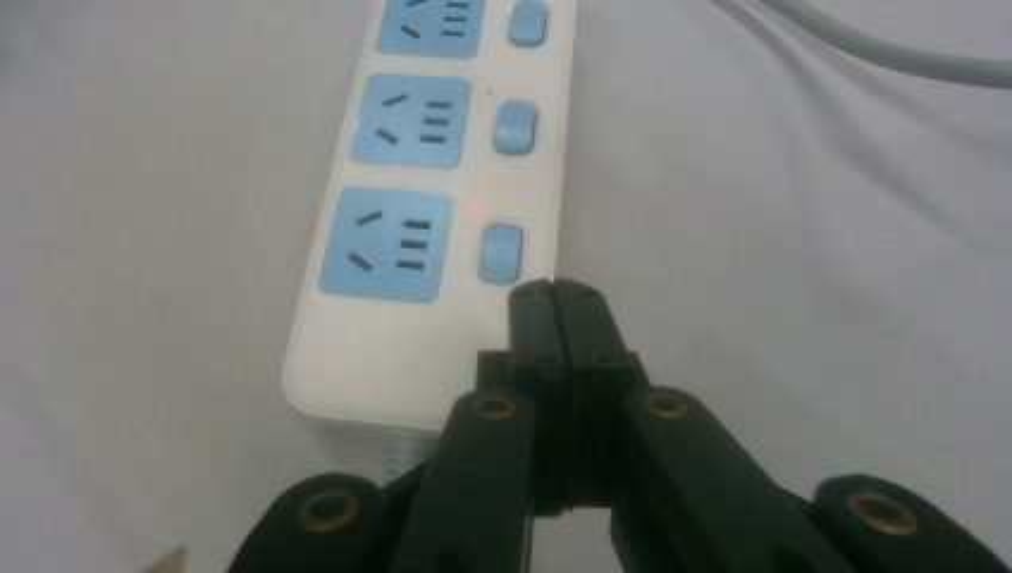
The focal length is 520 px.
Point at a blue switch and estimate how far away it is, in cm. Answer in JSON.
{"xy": [500, 254], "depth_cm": 14.7}
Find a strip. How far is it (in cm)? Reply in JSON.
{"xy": [395, 239], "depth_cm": 14.9}
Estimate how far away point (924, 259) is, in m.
0.177
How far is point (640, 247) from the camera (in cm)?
17.9
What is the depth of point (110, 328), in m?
0.172
